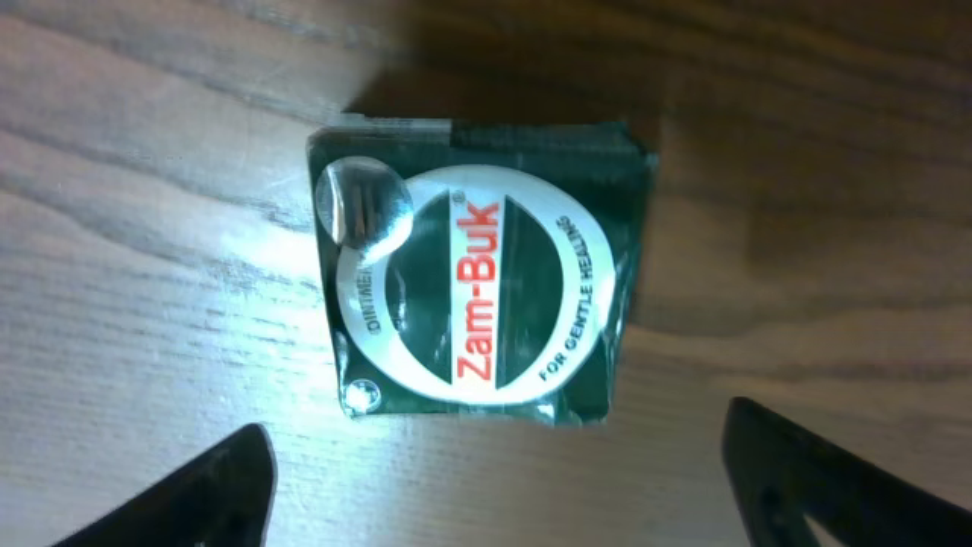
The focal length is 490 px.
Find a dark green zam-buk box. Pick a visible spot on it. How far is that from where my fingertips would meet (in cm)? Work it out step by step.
Where the fingertips would meet: pixel (480, 452), depth ≈ 9.5 cm
Dark green zam-buk box: pixel (477, 319), depth ≈ 9.9 cm
Forward = object depth - fingertip depth = 9.9 - 9.5 = 0.4 cm
Right of the fingertips ≈ -0.1 cm
Down from the fingertips ≈ -2.5 cm
Straight-line distance = √(forward² + right² + down²) = √(0.4² + (-0.1)² + (-2.5)²) = 2.5 cm
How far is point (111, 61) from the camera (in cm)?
10.0
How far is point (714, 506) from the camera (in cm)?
16.9
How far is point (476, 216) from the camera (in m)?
0.090
